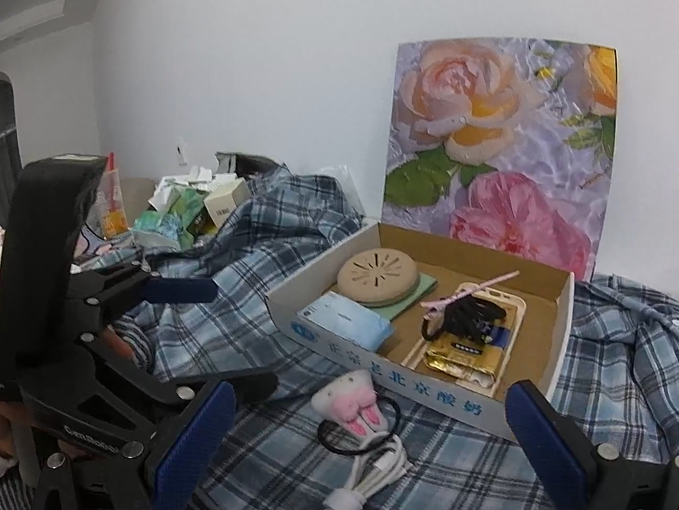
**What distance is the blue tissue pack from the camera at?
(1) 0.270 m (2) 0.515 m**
1

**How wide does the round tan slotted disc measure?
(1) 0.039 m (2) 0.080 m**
2

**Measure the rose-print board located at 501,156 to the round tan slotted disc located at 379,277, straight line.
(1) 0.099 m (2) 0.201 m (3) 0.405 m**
2

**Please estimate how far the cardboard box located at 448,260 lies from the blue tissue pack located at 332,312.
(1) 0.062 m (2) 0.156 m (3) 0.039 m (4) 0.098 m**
2

